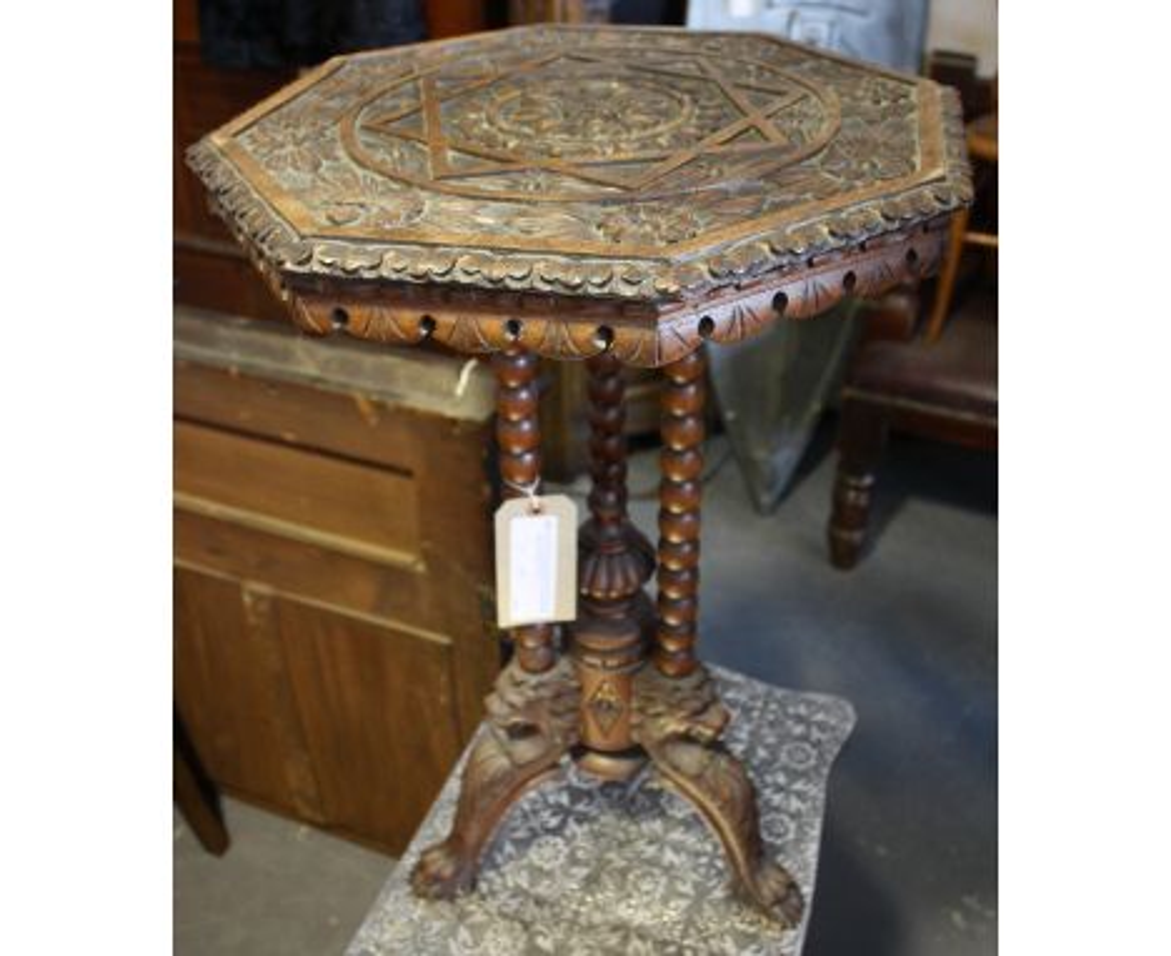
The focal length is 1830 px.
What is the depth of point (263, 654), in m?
2.190
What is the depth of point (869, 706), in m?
2.548
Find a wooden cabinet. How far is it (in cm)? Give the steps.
Pixel: (331, 571)
Endpoints: (306, 341), (356, 837)
Apparent span = √((356 − 306)² + (837 − 341)²) = 499 px
Real span ≈ 56.5 cm
Distance from the camera = focal length × real span / apparent span = 1830 × 56.5 / 499 = 207.2 cm
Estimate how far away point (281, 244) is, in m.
1.324
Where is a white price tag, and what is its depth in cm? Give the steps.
Pixel: (536, 561)
Endpoints: (531, 621), (541, 499)
Apparent span = √((541 − 531)² + (621 − 499)²) = 122 px
Real span ≈ 10.4 cm
Distance from the camera = focal length × real span / apparent span = 1830 × 10.4 / 122 = 156.0 cm
